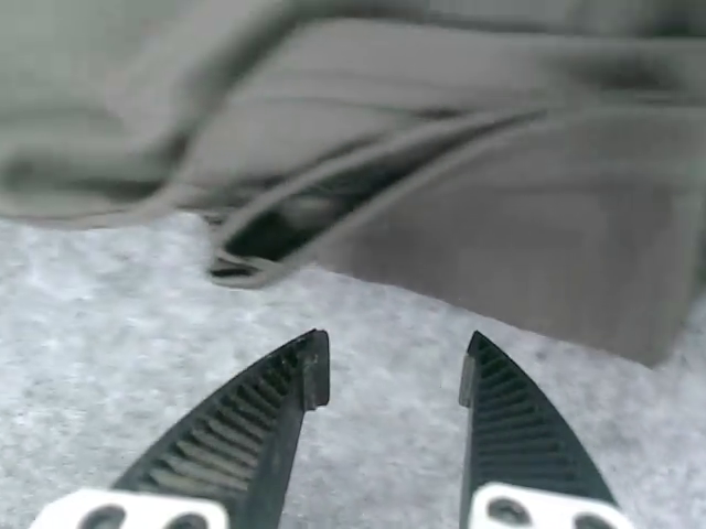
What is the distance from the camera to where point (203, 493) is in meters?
0.077

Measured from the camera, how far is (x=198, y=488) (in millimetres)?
78

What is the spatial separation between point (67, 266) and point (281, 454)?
0.093 m

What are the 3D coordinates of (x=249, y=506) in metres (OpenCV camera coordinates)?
(-0.017, 0.036, 0.075)

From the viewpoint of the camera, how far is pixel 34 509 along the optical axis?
0.587 ft

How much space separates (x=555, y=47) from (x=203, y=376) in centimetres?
13.8

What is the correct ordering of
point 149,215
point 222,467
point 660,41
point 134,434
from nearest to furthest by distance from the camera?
1. point 222,467
2. point 660,41
3. point 149,215
4. point 134,434

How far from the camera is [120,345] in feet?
0.509

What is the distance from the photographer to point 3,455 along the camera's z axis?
0.170 m

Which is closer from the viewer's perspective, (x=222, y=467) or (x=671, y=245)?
(x=222, y=467)

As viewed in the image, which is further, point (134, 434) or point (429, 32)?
point (134, 434)

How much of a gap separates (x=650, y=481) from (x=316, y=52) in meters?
0.182

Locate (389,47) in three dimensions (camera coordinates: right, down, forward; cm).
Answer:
(0.6, -5.3, 12.1)

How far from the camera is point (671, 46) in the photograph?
11.9 centimetres

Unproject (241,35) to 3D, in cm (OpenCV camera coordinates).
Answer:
(-3.0, -5.6, 12.1)

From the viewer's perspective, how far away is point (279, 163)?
134 mm

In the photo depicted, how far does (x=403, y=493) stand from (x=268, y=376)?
0.313 feet

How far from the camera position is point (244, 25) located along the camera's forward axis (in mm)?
120

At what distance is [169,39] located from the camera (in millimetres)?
123

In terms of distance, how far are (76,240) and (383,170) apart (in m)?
0.090

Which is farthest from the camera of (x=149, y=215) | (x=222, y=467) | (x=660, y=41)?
(x=149, y=215)

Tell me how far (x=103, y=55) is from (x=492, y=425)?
127 mm

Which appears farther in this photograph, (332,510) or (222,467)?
(332,510)
